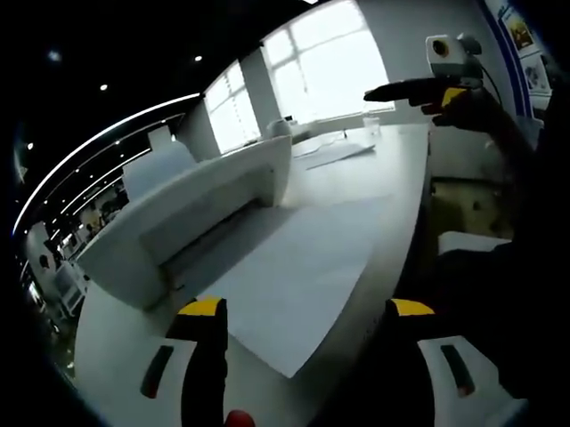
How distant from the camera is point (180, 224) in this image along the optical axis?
24.5cm

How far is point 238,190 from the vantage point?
12.88 inches

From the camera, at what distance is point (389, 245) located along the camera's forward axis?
0.212 m

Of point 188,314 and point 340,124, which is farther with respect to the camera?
point 340,124

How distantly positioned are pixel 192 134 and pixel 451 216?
21.454 ft

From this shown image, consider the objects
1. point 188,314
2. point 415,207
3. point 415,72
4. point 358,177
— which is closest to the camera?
point 188,314

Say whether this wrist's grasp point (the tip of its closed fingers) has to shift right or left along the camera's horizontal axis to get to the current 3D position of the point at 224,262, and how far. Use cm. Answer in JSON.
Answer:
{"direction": "left", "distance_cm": 10.7}

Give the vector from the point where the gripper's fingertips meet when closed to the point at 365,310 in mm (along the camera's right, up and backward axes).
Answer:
(61, -37, -24)

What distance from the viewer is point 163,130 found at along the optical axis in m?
4.175

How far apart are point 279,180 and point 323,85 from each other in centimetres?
247.9

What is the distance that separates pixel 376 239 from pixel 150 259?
0.319 metres

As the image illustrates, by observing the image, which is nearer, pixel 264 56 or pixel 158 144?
pixel 264 56

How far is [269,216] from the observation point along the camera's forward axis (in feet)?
1.106

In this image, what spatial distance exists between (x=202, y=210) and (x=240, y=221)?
93 millimetres

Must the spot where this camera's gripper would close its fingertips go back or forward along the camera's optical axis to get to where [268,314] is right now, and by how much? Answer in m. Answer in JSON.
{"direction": "forward", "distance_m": 0.030}

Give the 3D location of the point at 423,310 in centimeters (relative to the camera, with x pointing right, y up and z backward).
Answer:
(6.7, -5.3, -7.8)

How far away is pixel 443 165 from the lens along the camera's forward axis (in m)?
1.751

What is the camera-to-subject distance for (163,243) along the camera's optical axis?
0.226 metres

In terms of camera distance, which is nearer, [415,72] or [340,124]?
[415,72]

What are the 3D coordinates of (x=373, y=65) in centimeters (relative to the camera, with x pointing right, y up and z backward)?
(86.6, 178.6, -160.4)

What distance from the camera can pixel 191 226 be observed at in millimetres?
271

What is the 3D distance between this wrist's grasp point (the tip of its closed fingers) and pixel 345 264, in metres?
0.086

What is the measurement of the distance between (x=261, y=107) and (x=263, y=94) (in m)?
0.243

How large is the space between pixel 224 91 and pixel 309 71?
220.3cm

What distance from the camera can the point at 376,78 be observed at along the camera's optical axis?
169.5cm

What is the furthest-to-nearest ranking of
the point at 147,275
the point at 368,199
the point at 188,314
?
1. the point at 368,199
2. the point at 147,275
3. the point at 188,314

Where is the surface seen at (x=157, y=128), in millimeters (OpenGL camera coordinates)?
(-4409, 2605, -4010)
